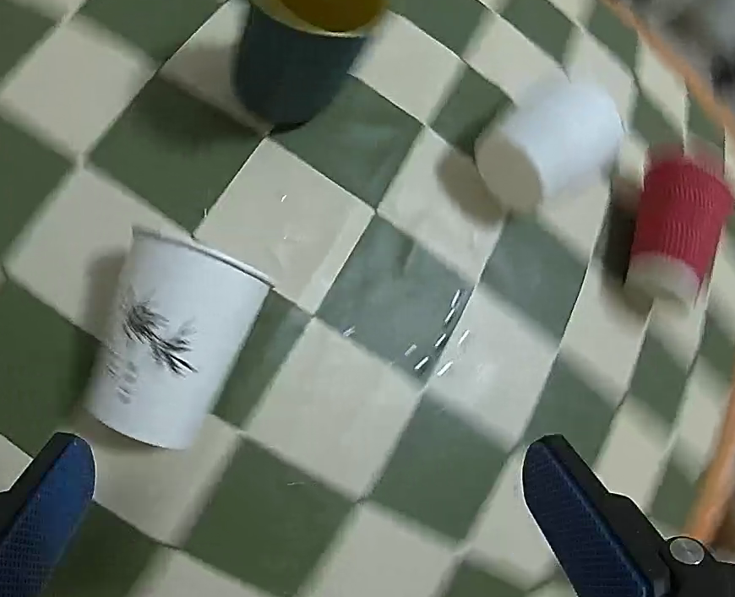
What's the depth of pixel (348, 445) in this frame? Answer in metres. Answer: 0.288 m.
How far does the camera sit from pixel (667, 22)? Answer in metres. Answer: 1.782 m.
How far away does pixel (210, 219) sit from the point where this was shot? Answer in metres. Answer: 0.279 m.
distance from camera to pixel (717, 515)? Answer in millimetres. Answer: 393 mm.
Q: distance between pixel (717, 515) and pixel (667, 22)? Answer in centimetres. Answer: 221.8 cm.
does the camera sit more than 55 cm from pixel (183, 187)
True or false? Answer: False.
